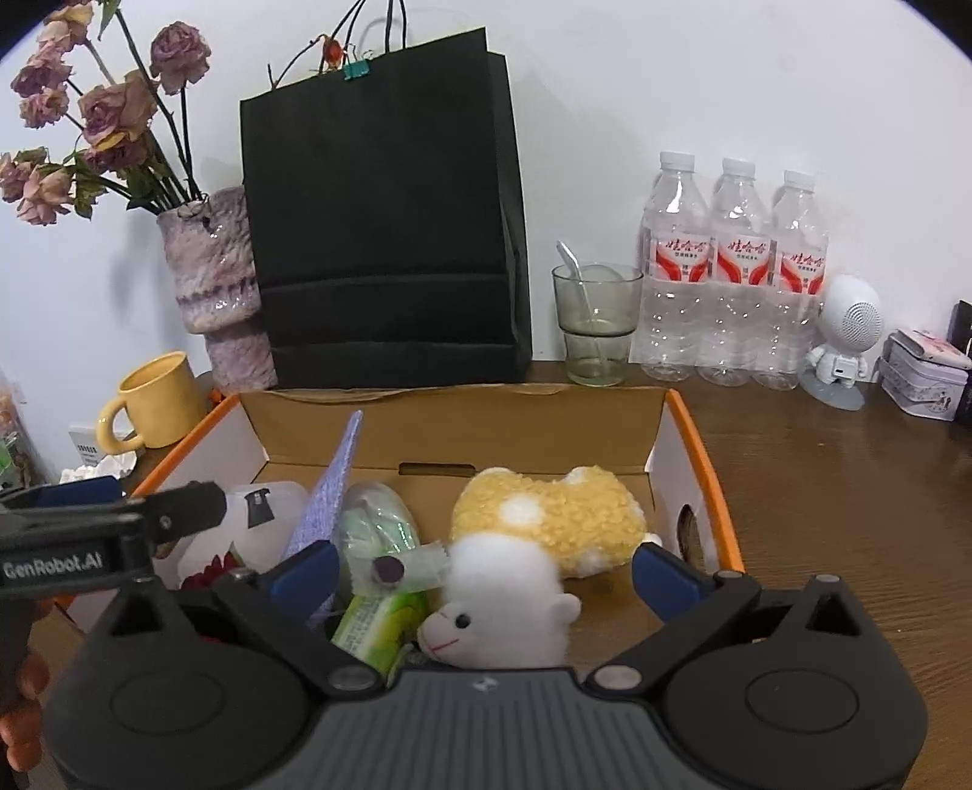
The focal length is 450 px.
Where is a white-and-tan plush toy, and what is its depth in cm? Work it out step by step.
Position in the image: (585, 519)
Opposite edges: (452, 523), (645, 521)
Span in the image = √((645 - 452)² + (523 - 521)²) = 193 px
Physical span ≈ 10.0 cm
Distance from the camera = focal length × physical span / span in the image = 450 × 10.0 / 193 = 23.3 cm
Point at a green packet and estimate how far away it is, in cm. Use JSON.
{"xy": [372, 632], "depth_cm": 17.1}
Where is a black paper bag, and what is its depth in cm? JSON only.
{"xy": [383, 182], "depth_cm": 31.7}
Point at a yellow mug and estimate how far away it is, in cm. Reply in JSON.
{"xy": [163, 401], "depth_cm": 39.1}
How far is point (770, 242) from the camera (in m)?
0.33
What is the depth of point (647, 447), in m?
0.30
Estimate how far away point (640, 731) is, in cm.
4.4
